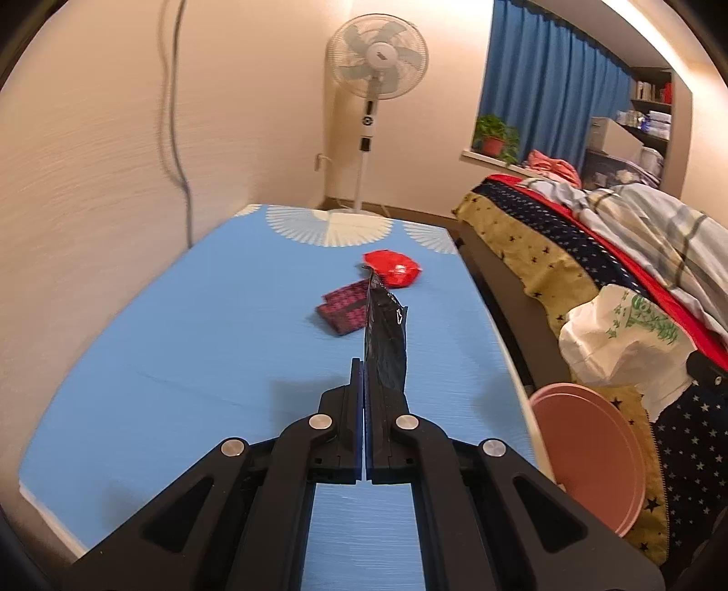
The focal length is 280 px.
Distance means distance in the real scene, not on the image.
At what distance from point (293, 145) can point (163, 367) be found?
83.4cm

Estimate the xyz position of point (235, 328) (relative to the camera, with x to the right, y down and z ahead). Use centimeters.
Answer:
(-14.0, 3.4, 28.2)

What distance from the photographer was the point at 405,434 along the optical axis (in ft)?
0.235

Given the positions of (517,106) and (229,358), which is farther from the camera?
(517,106)

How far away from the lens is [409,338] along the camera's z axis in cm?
31.0

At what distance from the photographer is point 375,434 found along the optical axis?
0.074 metres

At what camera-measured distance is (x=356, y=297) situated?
31.6 cm

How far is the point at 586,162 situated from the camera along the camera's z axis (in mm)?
1711

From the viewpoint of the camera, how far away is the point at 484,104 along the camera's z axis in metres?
1.651

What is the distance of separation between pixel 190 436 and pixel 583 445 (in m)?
0.526

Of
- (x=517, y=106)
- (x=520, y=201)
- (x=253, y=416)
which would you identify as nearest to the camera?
(x=253, y=416)

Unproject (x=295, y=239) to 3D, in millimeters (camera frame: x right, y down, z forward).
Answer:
(-122, -103, 482)

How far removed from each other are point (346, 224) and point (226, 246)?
0.242m

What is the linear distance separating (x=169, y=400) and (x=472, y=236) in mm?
1110

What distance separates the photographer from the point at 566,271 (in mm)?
471

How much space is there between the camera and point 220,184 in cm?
45.0

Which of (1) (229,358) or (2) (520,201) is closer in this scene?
(1) (229,358)

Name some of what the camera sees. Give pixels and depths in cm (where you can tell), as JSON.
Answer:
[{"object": "red crumpled wrapper", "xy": [394, 268], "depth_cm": 39.9}, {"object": "pink bin", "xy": [587, 455]}, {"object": "white bag", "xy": [624, 337]}, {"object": "magenta patterned packet", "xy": [344, 312], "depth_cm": 30.2}, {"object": "black wrapper", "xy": [386, 339], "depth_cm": 14.0}, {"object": "blue table", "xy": [182, 355], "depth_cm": 23.6}]
